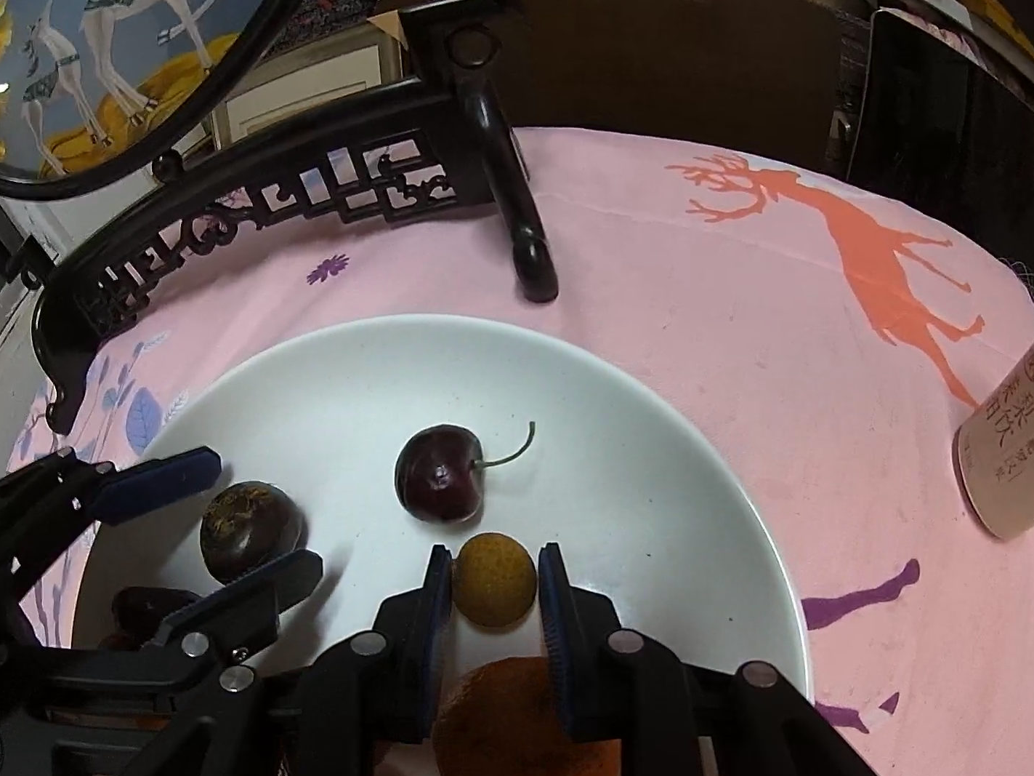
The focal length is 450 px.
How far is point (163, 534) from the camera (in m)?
0.145
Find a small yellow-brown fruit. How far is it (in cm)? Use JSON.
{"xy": [494, 580], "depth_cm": 11.3}
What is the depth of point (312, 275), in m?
0.232
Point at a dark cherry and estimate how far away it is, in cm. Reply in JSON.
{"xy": [441, 473], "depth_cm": 12.6}
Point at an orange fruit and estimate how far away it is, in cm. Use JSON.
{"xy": [525, 742], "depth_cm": 8.8}
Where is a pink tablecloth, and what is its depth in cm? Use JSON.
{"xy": [687, 320], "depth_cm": 17.6}
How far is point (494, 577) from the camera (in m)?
0.113
